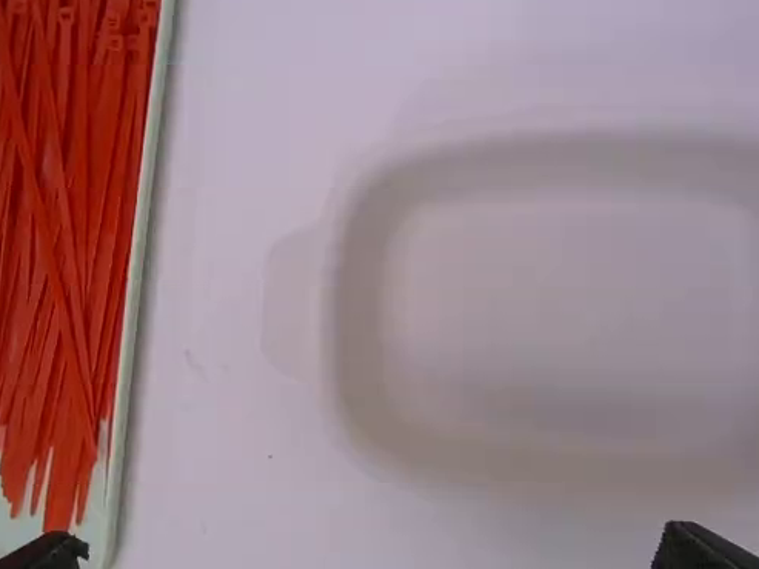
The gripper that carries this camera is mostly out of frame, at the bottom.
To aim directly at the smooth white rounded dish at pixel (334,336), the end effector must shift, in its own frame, down.
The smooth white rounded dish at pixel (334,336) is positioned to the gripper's left.
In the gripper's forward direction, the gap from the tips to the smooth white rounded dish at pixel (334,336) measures 0.154 metres.
